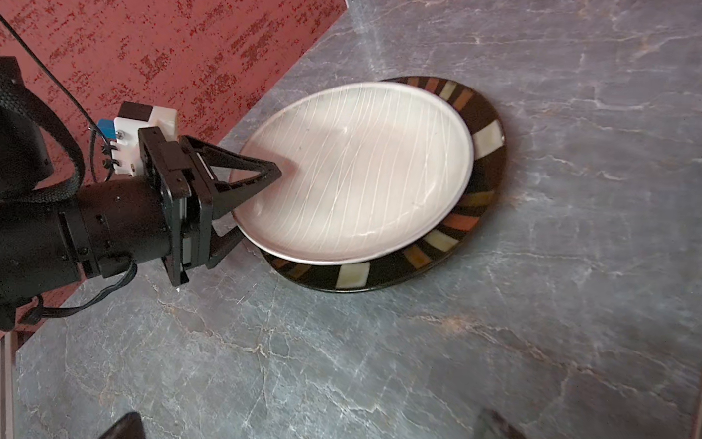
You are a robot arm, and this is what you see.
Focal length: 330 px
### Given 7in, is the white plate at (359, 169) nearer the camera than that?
no

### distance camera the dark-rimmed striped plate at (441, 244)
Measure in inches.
That's 9.5in.

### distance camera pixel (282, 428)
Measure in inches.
Roughly 8.8in.

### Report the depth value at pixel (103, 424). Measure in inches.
Around 10.6in.

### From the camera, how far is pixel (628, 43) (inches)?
Looks like 12.6in.

